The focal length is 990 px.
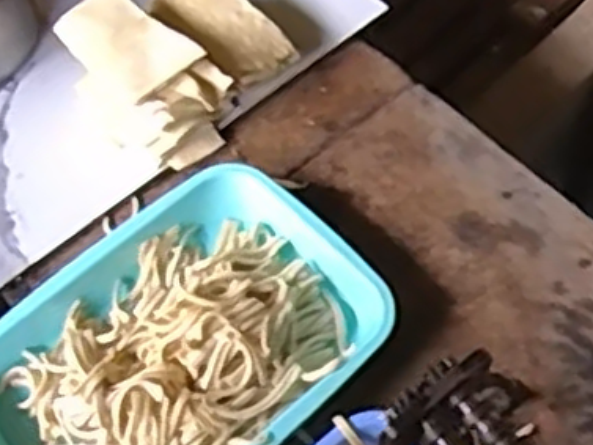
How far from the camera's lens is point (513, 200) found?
832 mm

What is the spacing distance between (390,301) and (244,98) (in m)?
0.25

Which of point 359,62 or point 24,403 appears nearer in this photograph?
point 24,403

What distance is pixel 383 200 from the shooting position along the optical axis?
83.9 cm

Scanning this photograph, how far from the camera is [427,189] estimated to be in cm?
84.2

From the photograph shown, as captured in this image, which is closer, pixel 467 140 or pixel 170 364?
pixel 170 364

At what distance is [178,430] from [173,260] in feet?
0.53

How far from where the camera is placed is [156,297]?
2.608 ft

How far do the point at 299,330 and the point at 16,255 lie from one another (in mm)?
252

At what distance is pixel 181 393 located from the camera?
0.71 metres

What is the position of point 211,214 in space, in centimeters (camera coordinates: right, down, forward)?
(-7.1, -0.6, 82.0)

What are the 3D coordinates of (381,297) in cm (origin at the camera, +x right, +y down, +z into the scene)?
(6.5, 5.8, 75.5)

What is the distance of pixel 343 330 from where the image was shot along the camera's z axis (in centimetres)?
77.1

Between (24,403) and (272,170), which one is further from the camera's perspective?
(272,170)

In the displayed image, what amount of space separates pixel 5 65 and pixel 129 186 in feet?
0.60

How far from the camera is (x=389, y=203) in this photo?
2.743ft

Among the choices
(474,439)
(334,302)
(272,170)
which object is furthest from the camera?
(272,170)

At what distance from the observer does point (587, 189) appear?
4.045 ft

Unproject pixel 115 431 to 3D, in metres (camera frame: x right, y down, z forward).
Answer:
(-0.130, 0.150, 0.703)

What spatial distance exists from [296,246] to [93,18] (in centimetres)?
26.6

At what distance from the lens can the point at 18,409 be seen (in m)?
0.75

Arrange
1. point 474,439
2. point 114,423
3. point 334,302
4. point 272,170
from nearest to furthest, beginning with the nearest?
point 474,439 → point 114,423 → point 334,302 → point 272,170

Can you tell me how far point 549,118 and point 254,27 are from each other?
48.7 cm
